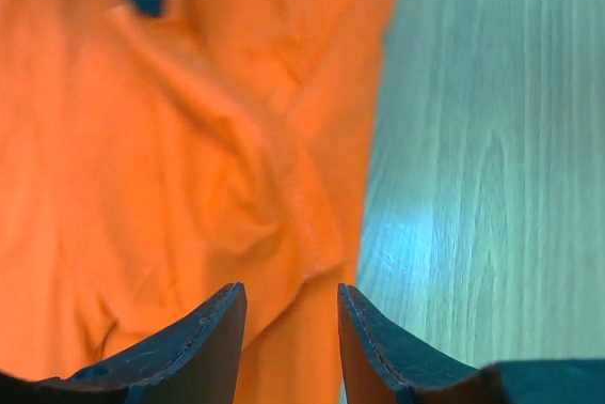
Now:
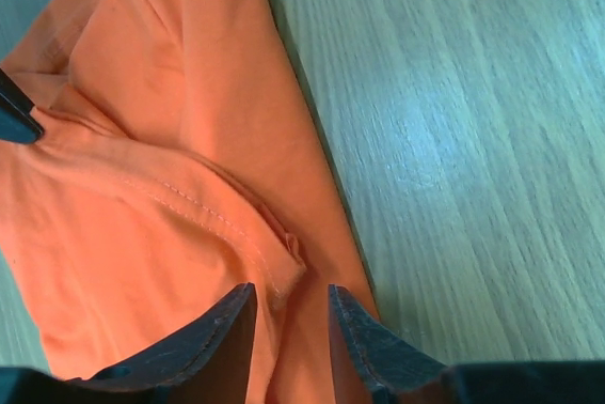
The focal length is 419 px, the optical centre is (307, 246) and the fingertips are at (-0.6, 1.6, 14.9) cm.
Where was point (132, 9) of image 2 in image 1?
out of view
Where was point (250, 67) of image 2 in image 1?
[356, 107]
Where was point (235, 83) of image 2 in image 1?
[344, 109]
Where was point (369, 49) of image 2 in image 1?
[419, 150]
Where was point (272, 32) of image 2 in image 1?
[374, 97]
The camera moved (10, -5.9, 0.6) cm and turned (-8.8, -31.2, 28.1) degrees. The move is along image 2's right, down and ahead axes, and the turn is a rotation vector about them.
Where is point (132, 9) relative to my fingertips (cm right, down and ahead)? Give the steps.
Same point in image 1: out of view, so can't triangulate
Depth: about 18.3 cm
Right of the camera: about -7.7 cm
Down from the camera: about -10.5 cm
From the fingertips = (right, down, depth) - fingertips = (-7.7, -10.5, 18.3) - (-0.6, 1.6, 14.9) = (-7.1, -12.1, 3.4) cm
Is that point where the fingertips would close? no
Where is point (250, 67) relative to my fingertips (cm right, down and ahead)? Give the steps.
Same point in image 1: (356, 107)
Lens distortion: small
Without the rotation = (356, 107) rotated by (8.8, 31.2, -28.1) degrees = (513, -78)
Disparity in x = 513 - 250 = 263 px
Pixels from centre = 513 - 307 = 206 px
Depth = (focal length * move right - pixels from centre * move ahead) / disparity = (419 * 10 - 206 * 0.6) / 263 = (4190 - 123.6) / 263 = 4066.4 / 263 = 15.5 cm
Right of the camera = (x - centre x) * depth / focal length = (250 - 307) * 15.5 / 419 = -2.1 cm
Down from the camera = (y - centre y) * depth / focal length = (67 - 246) * 15.5 / 419 = -6.6 cm
From the fingertips = (right, down, depth) - fingertips = (-2.1, -6.6, 15.5) - (-0.6, 1.6, 14.9) = (-1.5, -8.2, 0.6) cm
Is that point where the fingertips would close? no
